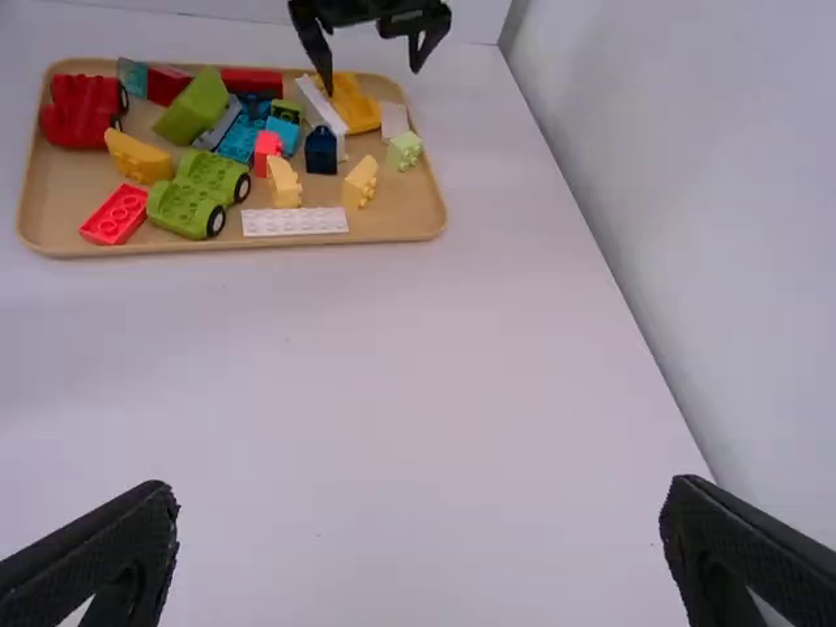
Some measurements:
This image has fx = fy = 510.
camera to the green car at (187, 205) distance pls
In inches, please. approximately 17.4 in
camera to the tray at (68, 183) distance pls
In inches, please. approximately 17.9 in
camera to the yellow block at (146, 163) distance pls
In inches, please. approximately 17.9 in
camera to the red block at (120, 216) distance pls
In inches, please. approximately 17.1 in
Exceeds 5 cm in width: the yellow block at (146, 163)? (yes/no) no
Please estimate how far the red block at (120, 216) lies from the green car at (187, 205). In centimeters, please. approximately 5.6 cm
